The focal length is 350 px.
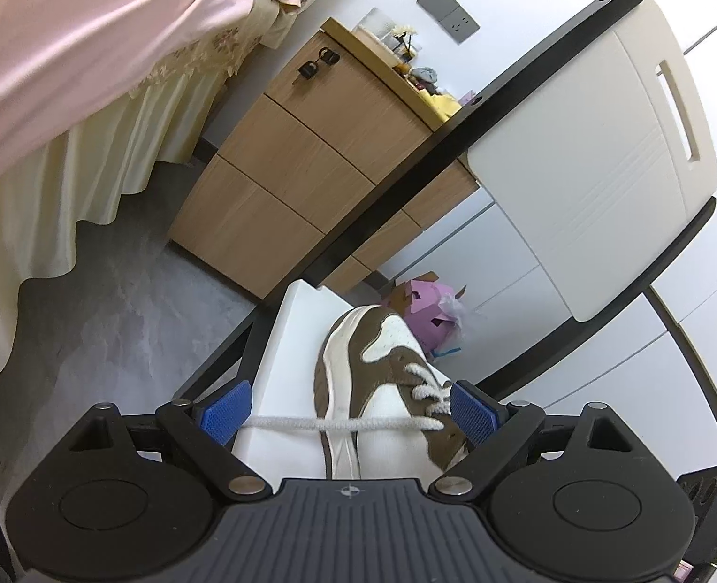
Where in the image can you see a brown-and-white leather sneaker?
[377, 399]

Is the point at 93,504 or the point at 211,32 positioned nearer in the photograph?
the point at 93,504

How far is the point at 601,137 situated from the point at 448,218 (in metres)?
0.902

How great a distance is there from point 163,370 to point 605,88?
0.770 metres

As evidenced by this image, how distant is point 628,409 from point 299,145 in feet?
2.455

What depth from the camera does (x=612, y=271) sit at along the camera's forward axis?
1.172 feet

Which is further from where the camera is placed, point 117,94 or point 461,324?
point 461,324

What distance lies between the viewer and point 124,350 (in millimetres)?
524

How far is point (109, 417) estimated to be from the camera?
7.5cm

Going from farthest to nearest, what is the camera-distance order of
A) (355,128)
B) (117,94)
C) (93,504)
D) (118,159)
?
(355,128) → (118,159) → (117,94) → (93,504)

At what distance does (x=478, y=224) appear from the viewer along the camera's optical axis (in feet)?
3.647

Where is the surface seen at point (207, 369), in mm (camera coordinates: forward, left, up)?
(439, 205, -105)

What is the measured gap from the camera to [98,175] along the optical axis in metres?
0.371

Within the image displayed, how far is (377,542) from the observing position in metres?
0.046

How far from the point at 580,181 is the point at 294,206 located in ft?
1.629

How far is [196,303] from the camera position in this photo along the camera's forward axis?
70.5cm

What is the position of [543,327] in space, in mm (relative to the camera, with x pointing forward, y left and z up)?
(712, -417, -79)

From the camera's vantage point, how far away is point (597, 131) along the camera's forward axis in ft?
0.873
